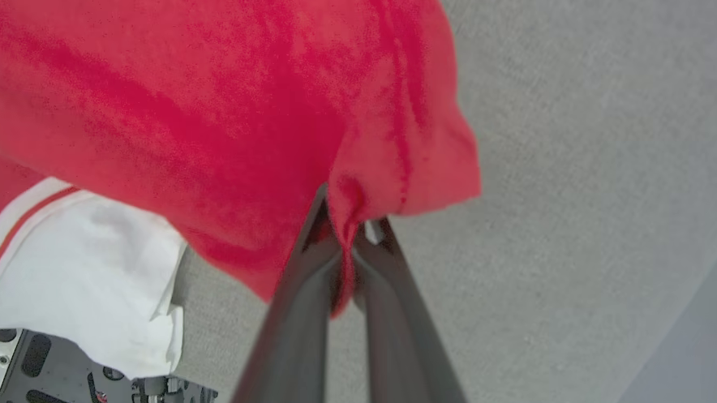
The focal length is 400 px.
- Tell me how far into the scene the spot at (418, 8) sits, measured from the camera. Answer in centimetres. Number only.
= 17.9
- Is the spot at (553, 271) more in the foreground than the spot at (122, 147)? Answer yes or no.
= no
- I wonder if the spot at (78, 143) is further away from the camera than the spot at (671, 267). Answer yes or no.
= no
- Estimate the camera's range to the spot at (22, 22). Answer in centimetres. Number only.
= 16.0
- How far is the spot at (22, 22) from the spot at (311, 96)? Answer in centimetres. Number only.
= 13.3
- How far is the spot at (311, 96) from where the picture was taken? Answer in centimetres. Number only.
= 18.5
